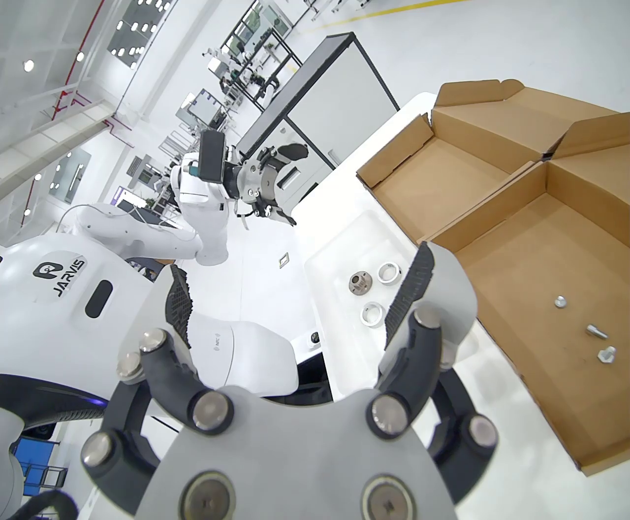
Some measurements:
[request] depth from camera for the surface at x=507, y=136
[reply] Around 37.1 cm
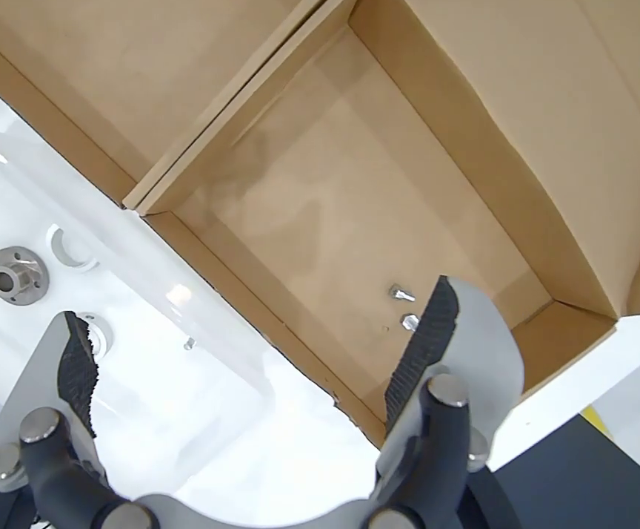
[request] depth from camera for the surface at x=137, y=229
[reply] Around 29.4 cm
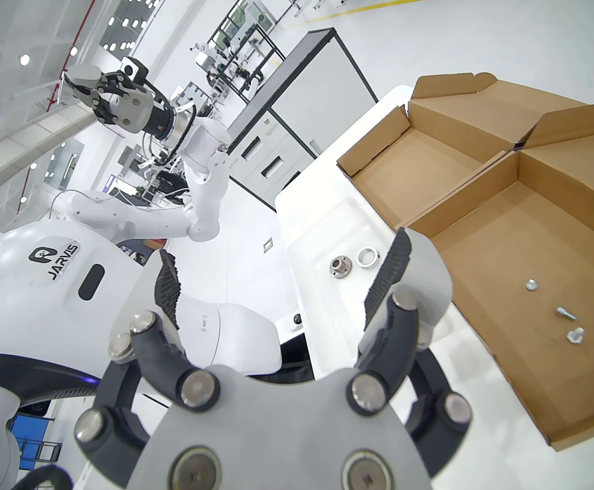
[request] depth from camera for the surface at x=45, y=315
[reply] Around 27.0 cm
